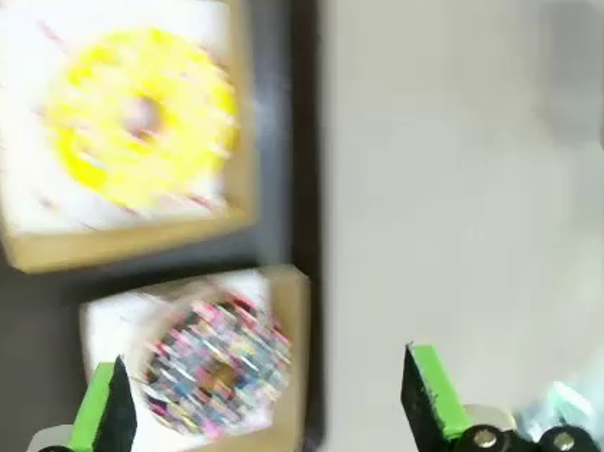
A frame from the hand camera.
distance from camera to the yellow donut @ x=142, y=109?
Roughly 0.251 metres.
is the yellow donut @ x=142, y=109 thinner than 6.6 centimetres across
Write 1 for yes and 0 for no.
0
